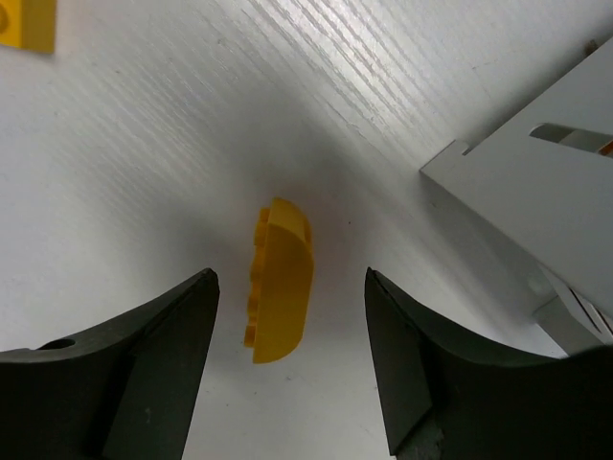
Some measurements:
The z-distance from the camera to the white box at x=536, y=183 is 10.0 centimetres.
The real-world distance between the point at x=139, y=283 and the white box at x=536, y=183 is approximately 16.3 centimetres.
From the viewpoint of this photo, the point at x=335, y=322 is 18.7 centimetres away.
The distance between the camera and the curved yellow brick at x=283, y=288 comes out to 14.2 centimetres.
When the point at x=252, y=380 and the point at x=216, y=24 are compared by distance to the camera, the closer is the point at x=216, y=24.
